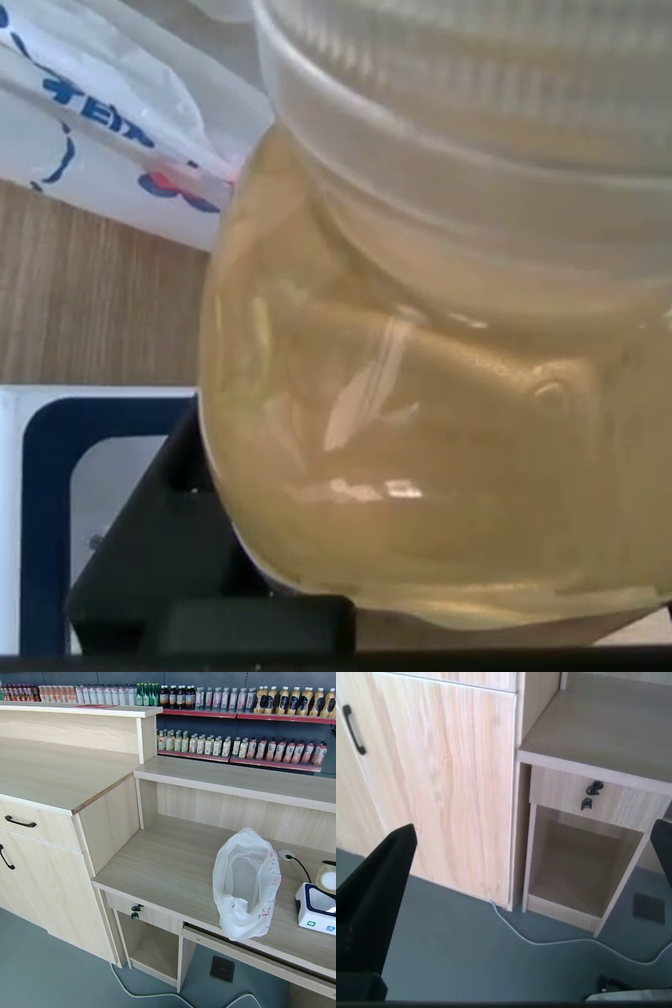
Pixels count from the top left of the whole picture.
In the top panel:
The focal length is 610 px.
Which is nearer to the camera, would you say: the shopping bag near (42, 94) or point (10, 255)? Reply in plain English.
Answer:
The shopping bag near (42, 94) and point (10, 255) differ in depth, and the closer of them is the shopping bag near (42, 94).
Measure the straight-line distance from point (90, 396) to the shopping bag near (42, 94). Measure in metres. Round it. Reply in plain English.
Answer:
The 3D distance between point (90, 396) and the shopping bag near (42, 94) comes to 0.09 metres.
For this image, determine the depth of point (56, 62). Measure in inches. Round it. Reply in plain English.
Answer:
The depth of point (56, 62) is 7 inches.
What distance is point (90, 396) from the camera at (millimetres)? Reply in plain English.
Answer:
Seen from the camera, point (90, 396) lies at a depth of 173 millimetres.
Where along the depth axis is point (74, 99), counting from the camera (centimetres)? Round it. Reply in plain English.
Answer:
Along the camera's viewing axis, point (74, 99) is 19 centimetres out.
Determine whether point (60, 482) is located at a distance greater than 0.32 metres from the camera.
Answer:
no
